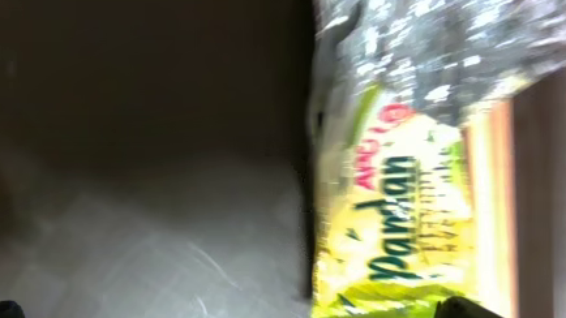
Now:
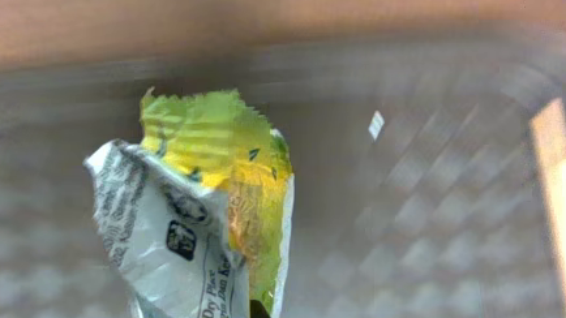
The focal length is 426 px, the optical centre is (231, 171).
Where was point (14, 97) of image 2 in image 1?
out of view
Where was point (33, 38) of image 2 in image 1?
out of view
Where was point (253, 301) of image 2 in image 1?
on the gripper
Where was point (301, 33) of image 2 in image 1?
out of view
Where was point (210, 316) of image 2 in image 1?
moved
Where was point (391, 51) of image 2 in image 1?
out of view
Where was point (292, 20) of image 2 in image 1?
out of view
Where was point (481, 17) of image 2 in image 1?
out of view
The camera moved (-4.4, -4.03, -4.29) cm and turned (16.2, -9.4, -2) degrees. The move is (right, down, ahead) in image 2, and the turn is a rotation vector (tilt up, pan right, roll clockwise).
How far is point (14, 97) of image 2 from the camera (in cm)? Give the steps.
Match in image 1: out of view, so can't triangulate
Depth ≈ 17.8 cm
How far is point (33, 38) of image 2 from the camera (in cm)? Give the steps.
Match in image 1: out of view, so can't triangulate
Depth ≈ 18.3 cm
